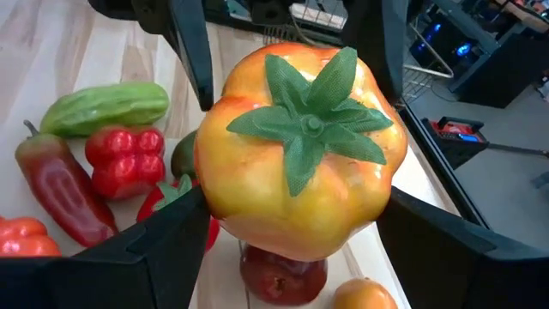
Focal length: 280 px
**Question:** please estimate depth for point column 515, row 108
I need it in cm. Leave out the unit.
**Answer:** 327.9

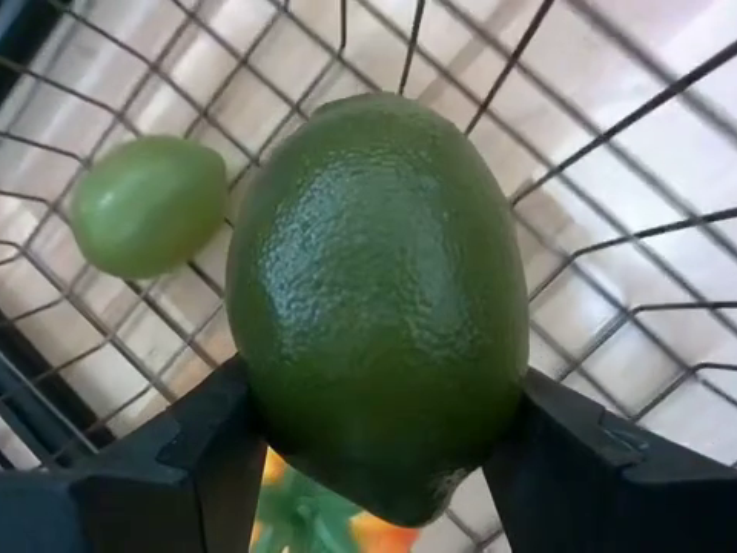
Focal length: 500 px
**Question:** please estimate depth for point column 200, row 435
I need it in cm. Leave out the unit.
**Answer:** 6.6

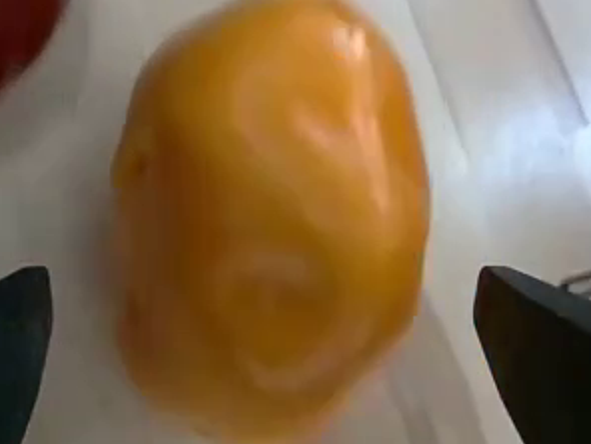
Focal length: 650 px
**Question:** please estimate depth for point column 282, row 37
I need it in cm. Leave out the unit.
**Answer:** 11.1

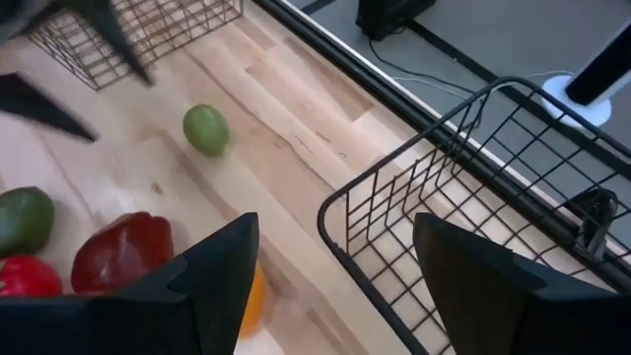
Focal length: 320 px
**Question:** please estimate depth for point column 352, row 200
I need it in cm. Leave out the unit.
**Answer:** 34.9

